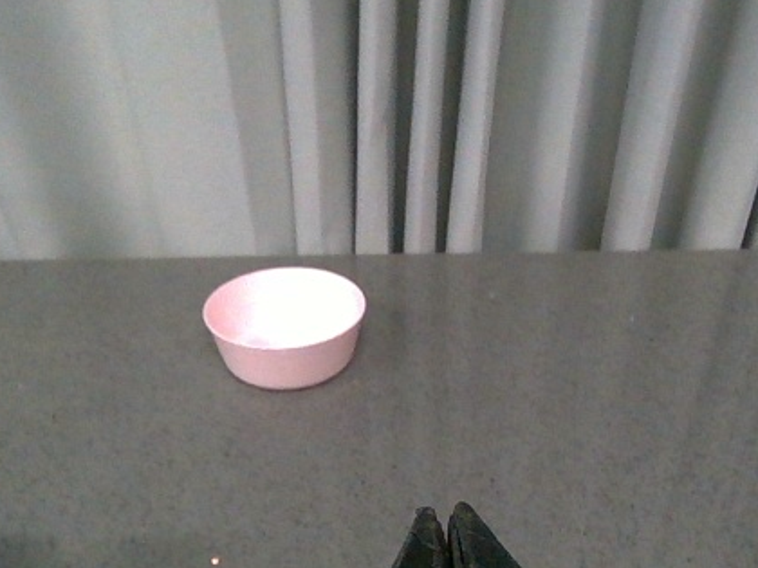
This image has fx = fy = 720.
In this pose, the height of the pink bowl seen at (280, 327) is 43 mm.
